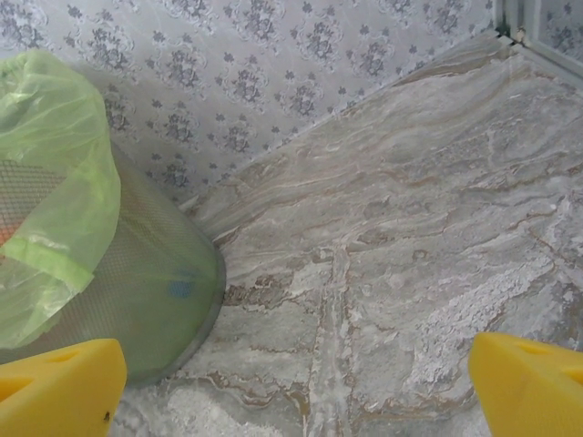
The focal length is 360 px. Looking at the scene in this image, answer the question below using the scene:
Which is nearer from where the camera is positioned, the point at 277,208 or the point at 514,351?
the point at 514,351

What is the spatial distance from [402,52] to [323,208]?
26.6cm

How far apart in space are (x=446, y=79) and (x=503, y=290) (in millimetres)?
300

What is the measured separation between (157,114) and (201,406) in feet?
1.22

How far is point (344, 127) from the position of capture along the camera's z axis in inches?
19.86

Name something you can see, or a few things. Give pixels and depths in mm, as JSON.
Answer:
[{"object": "bin", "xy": [147, 291], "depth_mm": 332}, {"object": "green bag", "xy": [55, 201], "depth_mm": 239}]

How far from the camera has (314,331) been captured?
1.159ft

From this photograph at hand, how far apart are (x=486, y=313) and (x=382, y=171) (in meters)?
0.20

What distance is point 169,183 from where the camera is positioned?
0.57 meters

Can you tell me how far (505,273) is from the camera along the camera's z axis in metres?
0.30

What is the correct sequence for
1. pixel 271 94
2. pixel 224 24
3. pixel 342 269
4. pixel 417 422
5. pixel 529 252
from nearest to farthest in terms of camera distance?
1. pixel 417 422
2. pixel 529 252
3. pixel 342 269
4. pixel 224 24
5. pixel 271 94

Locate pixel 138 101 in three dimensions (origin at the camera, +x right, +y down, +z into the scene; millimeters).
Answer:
(-206, -156, 471)

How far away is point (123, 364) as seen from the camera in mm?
97

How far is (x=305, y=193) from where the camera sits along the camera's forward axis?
0.47 m

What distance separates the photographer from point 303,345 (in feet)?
1.15

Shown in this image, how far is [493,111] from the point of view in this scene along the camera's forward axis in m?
0.41

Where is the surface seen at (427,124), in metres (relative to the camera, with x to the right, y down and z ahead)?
(0.168, -0.118, 0.440)

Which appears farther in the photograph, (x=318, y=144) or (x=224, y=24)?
(x=318, y=144)
